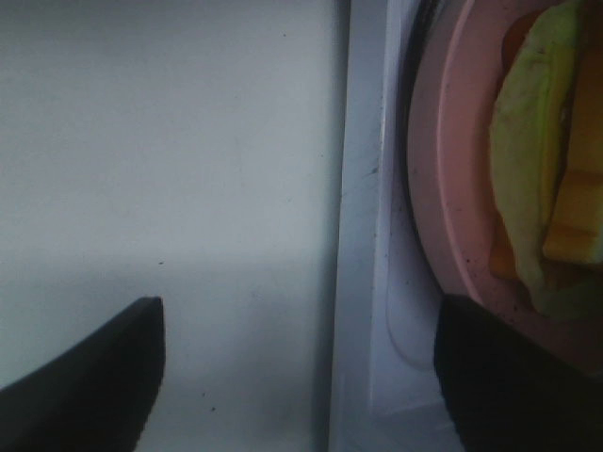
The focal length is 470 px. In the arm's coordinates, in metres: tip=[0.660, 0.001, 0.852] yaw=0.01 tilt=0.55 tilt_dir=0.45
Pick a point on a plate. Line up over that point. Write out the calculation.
Plate: pixel (444, 180)
Going straight down, the gripper lands at: (181, 246)
Gap right in the image ≈ 0.073 m
Gap up in the image ≈ 0.033 m
Image right, in the arm's axes = (cos(yaw), sin(yaw)) = (cos(0.01), sin(0.01)) = (1.000, 0.010)
Image up, in the arm's axes = (-sin(yaw), cos(yaw)) = (-0.010, 1.000)
Move = gap right * image right + gap up * image up = 0.073 * (1.000, 0.010) + 0.033 * (-0.010, 1.000) = (0.073, 0.034) m
New position = tip + move = (0.660, 0.001) + (0.073, 0.034) = (0.733, 0.035) m
Length of the move = sqrt(0.073^2 + 0.034^2) = 0.081 m
Lined up already (within 0.02 m)? 0.081 >= 0.02, so no
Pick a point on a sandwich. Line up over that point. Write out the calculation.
Sandwich: pixel (543, 160)
Going straight down, the gripper lands at: (181, 246)
Gap right in the image ≈ 0.148 m
Gap up in the image ≈ 0.040 m
Image right, in the arm's axes = (cos(yaw), sin(yaw)) = (cos(0.01), sin(0.01)) = (1.000, 0.010)
Image up, in the arm's axes = (-sin(yaw), cos(yaw)) = (-0.010, 1.000)
Move = gap right * image right + gap up * image up = 0.148 * (1.000, 0.010) + 0.040 * (-0.010, 1.000) = (0.148, 0.041) m
New position = tip + move = (0.660, 0.001) + (0.148, 0.041) = (0.808, 0.042) m
Length of the move = sqrt(0.148^2 + 0.041^2) = 0.154 m
Lined up already (within 0.02 m)? 0.154 >= 0.02, so no
